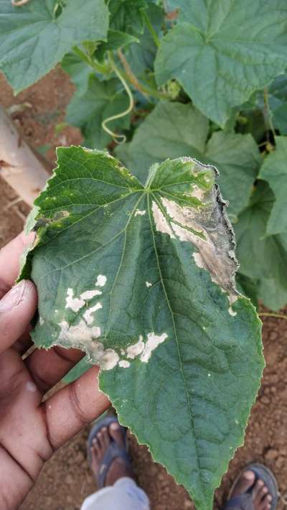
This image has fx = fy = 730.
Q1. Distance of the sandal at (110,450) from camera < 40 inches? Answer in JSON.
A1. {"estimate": false}

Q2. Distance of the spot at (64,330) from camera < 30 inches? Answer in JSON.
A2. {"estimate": false}

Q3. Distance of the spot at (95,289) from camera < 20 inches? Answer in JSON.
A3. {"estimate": false}

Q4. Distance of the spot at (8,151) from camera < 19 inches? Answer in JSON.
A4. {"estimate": false}

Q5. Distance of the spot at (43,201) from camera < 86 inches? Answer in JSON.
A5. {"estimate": true}

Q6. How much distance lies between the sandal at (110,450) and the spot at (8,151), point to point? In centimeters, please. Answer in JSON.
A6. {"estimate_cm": 71.8}

